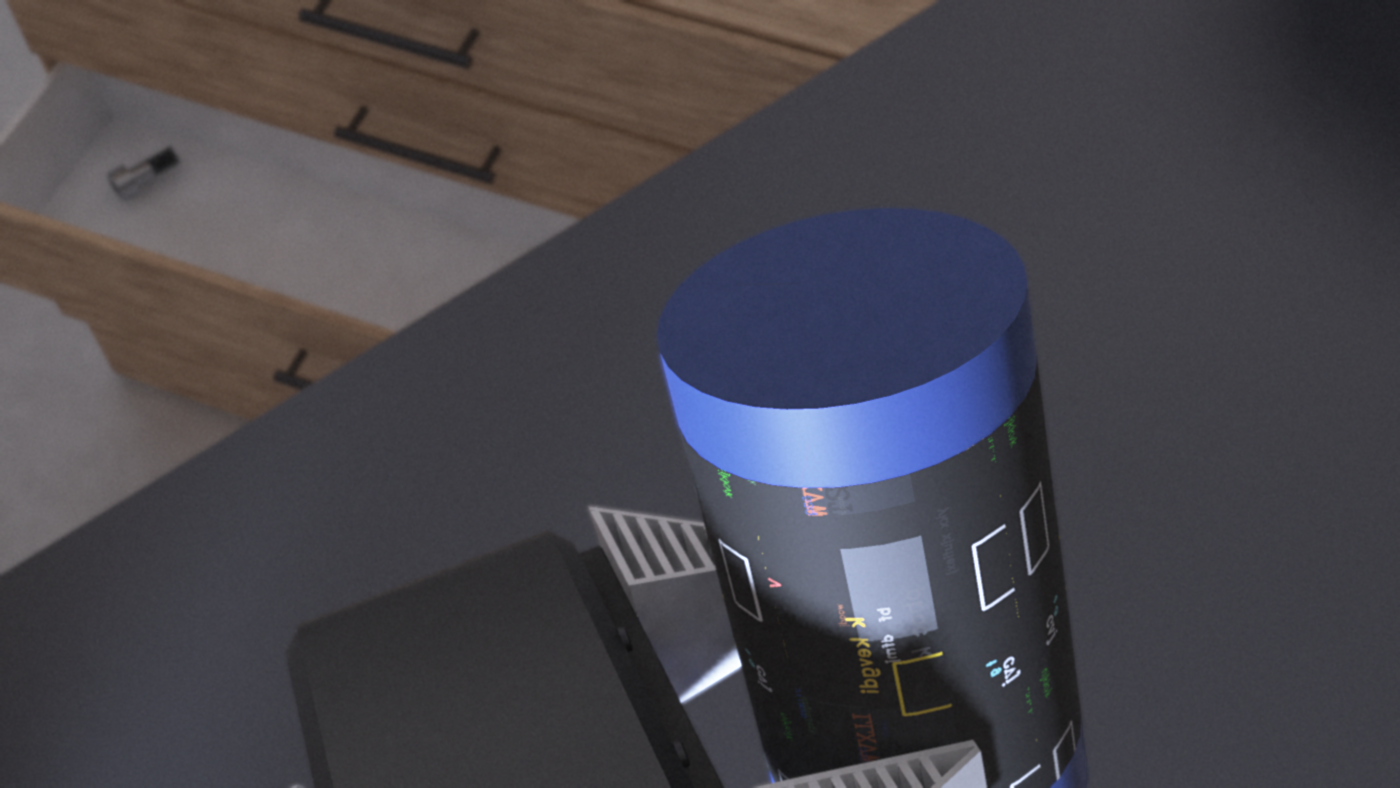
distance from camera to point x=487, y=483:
76.9 cm
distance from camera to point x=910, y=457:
27.7 cm
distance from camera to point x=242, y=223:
168.5 cm
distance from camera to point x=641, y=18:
127.4 cm
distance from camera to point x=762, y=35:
125.6 cm
